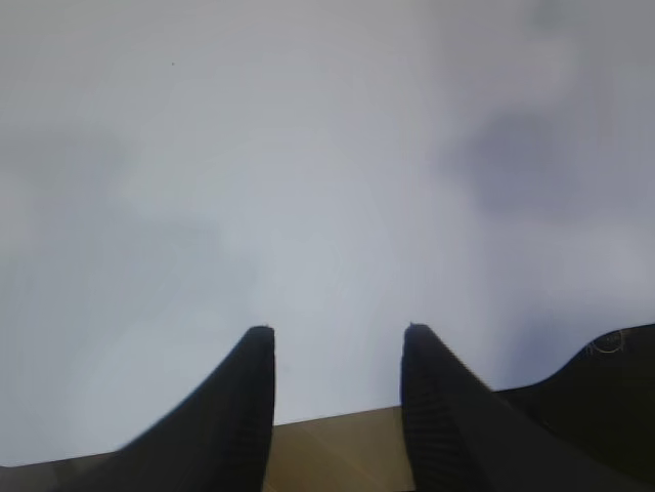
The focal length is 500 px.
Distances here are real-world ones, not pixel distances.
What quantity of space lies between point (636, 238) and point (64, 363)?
38.7 centimetres

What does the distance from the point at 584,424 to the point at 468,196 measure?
155mm

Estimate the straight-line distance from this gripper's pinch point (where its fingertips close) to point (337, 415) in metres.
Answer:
0.227

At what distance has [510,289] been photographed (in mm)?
319

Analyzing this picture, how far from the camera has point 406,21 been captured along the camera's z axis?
1.133 ft

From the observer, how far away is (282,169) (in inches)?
13.74

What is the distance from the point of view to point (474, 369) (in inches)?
12.54

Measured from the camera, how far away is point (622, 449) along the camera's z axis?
0.303 metres

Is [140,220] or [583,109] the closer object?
[583,109]

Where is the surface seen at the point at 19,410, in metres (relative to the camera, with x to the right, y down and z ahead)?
(-0.217, 0.128, 0.358)

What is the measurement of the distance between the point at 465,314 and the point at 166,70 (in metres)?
0.270

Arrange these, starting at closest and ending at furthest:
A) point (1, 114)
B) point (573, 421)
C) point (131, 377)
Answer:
point (573, 421), point (131, 377), point (1, 114)

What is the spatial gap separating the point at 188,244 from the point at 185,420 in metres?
0.286

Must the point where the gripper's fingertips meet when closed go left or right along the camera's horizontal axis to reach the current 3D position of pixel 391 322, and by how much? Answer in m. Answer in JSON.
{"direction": "right", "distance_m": 0.039}

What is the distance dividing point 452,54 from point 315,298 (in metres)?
0.187

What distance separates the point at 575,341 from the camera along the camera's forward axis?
311mm

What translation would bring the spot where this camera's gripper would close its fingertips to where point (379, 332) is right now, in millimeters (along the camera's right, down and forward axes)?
(31, 36, 209)

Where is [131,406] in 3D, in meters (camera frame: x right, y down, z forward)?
(-0.135, 0.122, 0.349)

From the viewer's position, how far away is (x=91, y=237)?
1.195ft

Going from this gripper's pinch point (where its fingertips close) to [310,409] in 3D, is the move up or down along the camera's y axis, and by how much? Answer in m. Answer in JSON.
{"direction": "down", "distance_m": 0.086}

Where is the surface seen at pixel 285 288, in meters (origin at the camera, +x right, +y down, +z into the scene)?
(-0.029, 0.040, 0.341)

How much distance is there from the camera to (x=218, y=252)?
0.350 m

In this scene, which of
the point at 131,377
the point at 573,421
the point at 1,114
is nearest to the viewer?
the point at 573,421

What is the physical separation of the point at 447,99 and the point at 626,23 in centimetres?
12.0

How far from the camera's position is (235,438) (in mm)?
80

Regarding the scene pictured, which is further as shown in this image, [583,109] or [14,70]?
[14,70]
